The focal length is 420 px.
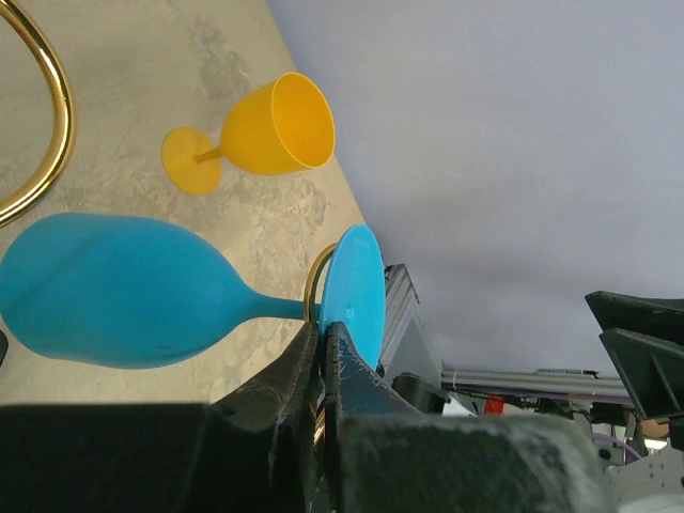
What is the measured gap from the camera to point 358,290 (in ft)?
0.584

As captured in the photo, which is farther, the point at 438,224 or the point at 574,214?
the point at 438,224

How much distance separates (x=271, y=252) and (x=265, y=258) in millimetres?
14

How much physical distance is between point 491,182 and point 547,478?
654mm

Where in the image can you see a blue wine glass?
(119, 290)

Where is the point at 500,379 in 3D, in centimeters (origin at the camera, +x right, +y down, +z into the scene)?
(32.5, 25.4, 87.7)

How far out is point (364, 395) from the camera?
0.081m

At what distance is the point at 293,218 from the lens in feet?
1.923

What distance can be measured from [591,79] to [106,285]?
0.572m

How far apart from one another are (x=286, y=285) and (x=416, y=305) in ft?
1.250

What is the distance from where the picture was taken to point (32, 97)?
0.337m

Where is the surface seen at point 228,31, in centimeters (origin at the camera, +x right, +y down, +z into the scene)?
(-15.0, -28.7, 51.6)

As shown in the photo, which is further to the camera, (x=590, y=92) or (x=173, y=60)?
(x=590, y=92)

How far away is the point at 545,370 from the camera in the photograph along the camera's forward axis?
834 millimetres

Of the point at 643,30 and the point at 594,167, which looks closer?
the point at 643,30

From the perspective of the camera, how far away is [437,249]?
30.04 inches

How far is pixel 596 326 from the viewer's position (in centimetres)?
71.7

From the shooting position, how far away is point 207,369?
0.452 m
